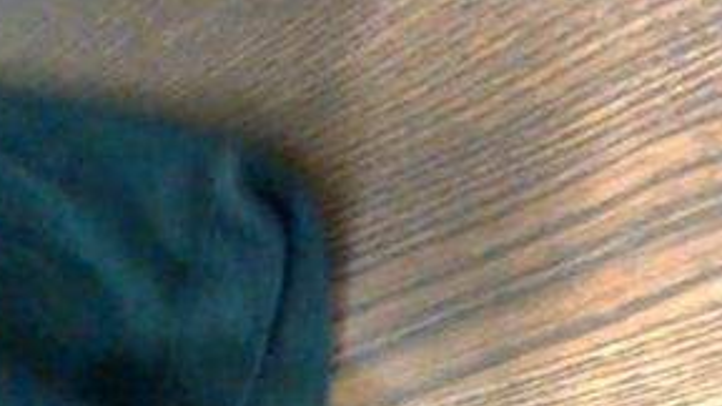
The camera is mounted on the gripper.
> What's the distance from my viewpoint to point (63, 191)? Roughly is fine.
8 inches.
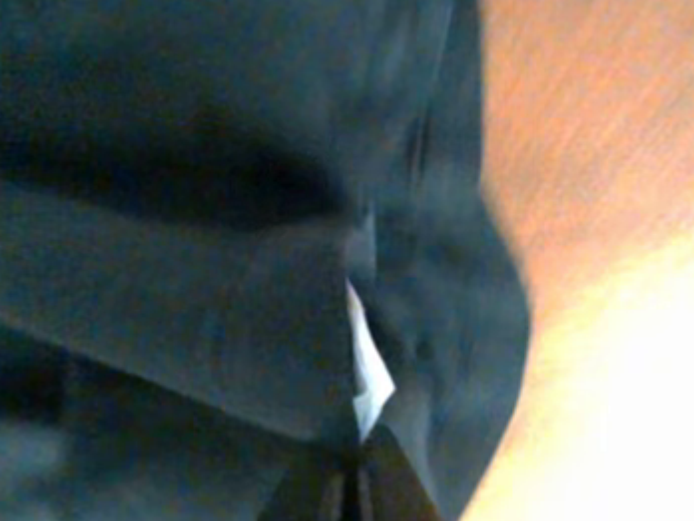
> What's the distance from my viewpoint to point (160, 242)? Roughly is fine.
10 inches.
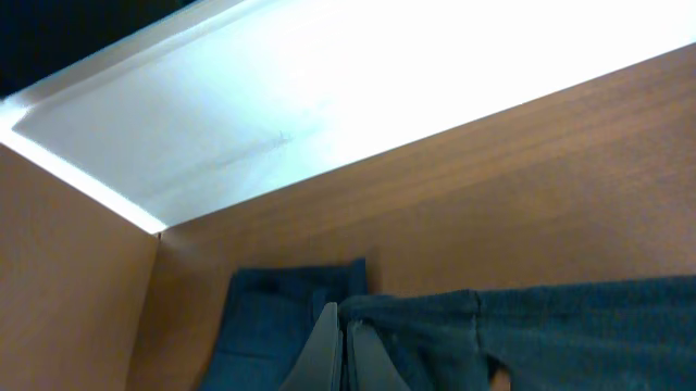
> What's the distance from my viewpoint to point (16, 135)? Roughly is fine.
23 inches.
